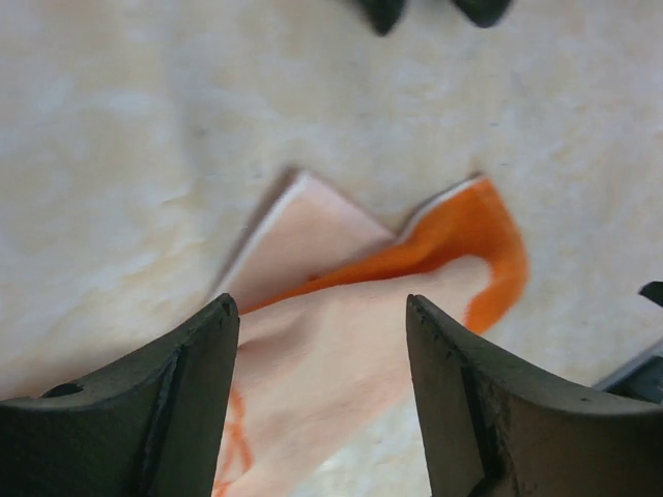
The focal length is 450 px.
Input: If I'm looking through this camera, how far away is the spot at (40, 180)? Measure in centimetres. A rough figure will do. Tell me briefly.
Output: 21 centimetres, roughly.
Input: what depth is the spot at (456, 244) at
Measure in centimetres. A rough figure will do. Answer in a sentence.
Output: The camera is 33 centimetres from the spot at (456, 244).
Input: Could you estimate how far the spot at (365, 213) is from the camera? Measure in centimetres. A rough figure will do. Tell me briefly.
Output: 30 centimetres or so.
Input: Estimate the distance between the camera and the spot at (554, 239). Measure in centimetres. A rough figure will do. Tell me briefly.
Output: 41 centimetres or so.
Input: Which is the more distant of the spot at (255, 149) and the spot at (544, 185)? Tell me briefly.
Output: the spot at (544, 185)
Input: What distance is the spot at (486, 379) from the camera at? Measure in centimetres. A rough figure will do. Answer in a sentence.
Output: The camera is 8 centimetres from the spot at (486, 379).
